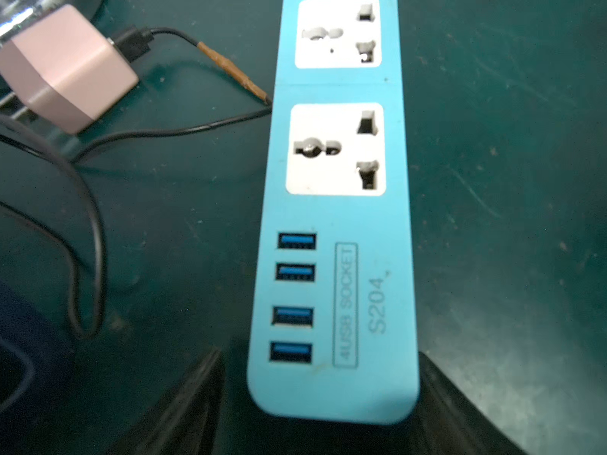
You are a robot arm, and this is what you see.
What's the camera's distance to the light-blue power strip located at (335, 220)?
Approximately 7.9 cm.
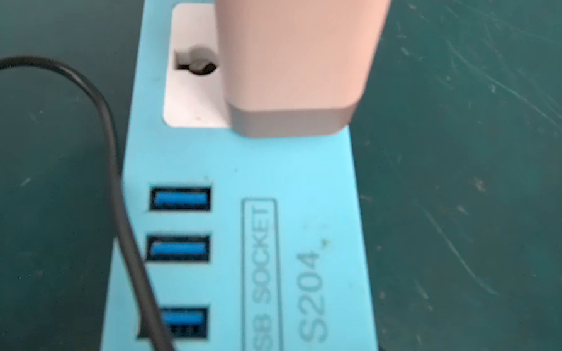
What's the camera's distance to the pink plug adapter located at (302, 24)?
Approximately 6.4 cm.
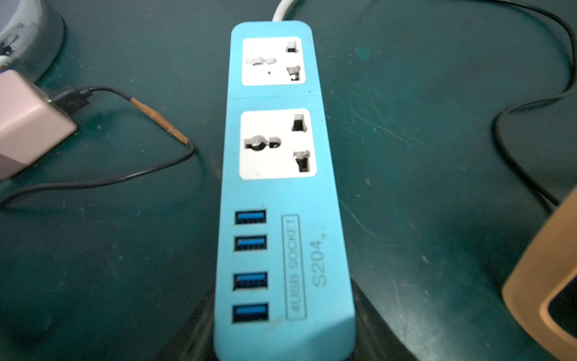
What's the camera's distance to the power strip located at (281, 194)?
Approximately 7.9 cm.
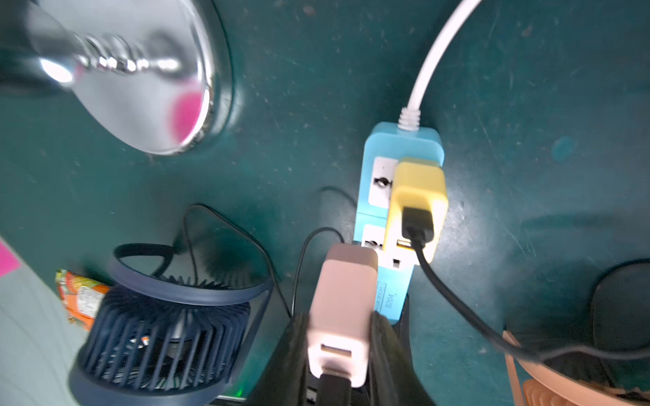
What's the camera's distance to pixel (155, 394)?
Approximately 17.4 cm.
